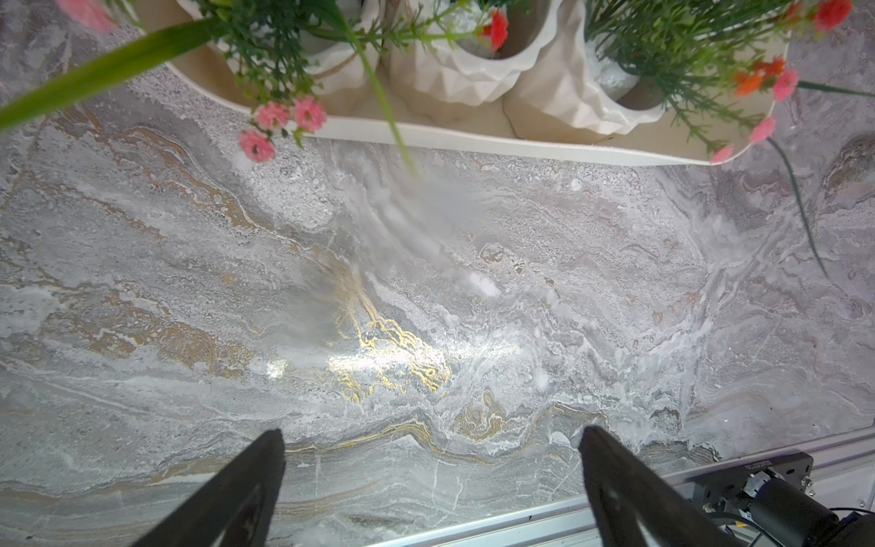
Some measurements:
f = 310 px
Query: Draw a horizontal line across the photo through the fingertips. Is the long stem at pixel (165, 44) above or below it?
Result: above
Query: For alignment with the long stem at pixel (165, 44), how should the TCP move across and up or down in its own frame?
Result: left: 81 mm; up: 103 mm
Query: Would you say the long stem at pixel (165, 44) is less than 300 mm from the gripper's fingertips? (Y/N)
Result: Y
